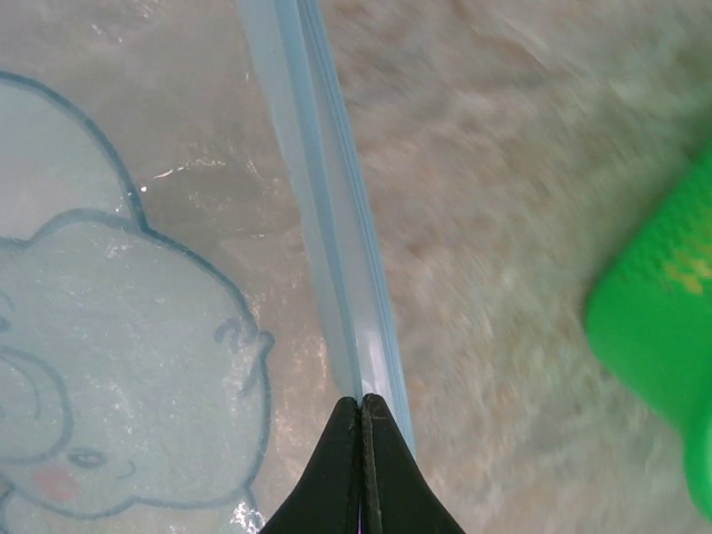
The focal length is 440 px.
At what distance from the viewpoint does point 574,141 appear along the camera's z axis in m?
0.206

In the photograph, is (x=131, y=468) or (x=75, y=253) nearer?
(x=75, y=253)

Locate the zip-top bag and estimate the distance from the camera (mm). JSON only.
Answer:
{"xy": [134, 334], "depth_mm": 173}

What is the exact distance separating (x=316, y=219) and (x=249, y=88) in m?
0.056

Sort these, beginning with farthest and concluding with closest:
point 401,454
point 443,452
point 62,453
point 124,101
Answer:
point 443,452, point 62,453, point 124,101, point 401,454

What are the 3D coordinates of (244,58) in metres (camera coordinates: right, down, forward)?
(-0.041, -0.078, 0.160)

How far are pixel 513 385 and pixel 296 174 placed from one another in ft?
0.523

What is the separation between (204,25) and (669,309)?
0.214 meters

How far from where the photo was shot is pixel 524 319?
0.225 m

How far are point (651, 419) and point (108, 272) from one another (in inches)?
12.36

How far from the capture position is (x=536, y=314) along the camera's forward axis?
0.226 m

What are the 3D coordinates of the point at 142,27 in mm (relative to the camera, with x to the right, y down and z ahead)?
(-74, -84, 150)

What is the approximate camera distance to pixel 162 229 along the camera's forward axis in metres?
0.167

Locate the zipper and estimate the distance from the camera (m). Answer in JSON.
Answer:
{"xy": [334, 245], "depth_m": 0.187}

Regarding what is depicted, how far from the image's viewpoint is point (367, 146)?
0.593ft

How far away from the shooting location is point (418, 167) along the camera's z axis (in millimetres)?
189

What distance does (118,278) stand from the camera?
167 mm

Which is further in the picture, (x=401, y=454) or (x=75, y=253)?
(x=75, y=253)

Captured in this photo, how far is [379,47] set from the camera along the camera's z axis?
0.565 feet
